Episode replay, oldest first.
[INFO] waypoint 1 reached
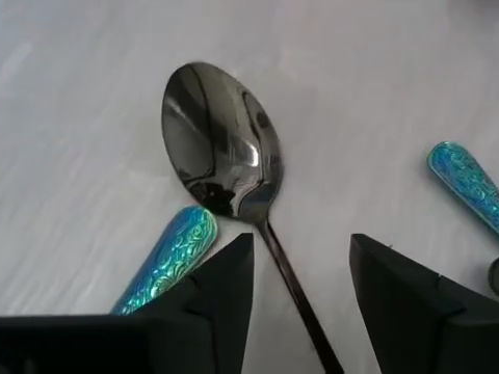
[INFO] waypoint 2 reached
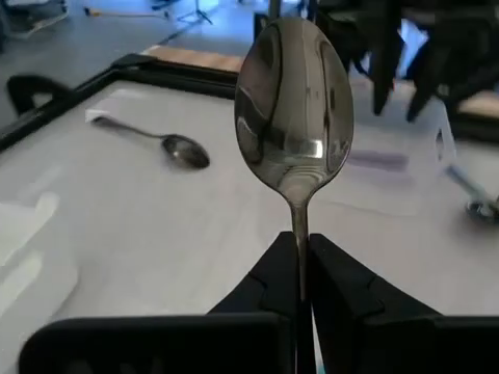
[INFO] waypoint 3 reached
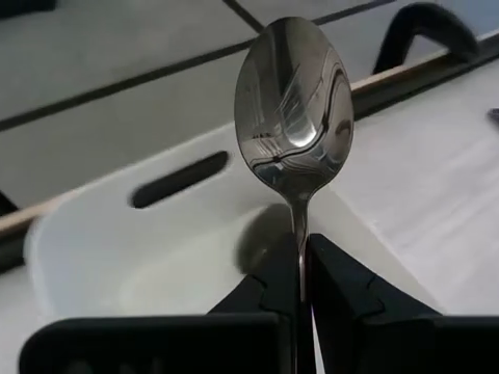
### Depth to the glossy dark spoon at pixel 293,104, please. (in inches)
3.8 inches.

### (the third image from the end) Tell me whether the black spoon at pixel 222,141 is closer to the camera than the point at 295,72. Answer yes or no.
Yes.

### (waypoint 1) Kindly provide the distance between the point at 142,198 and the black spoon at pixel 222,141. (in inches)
1.8 inches.

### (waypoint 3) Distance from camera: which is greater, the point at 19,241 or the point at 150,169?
The point at 19,241.

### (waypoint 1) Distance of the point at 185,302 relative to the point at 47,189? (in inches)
5.0 inches.

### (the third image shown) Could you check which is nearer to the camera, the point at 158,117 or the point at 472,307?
The point at 472,307.

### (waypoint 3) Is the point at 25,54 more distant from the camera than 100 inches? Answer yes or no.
No.

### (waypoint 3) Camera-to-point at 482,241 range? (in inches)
8.6 inches.

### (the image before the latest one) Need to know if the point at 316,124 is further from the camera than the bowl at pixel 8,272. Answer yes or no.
No.

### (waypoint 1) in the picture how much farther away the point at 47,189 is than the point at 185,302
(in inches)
3.8 inches.

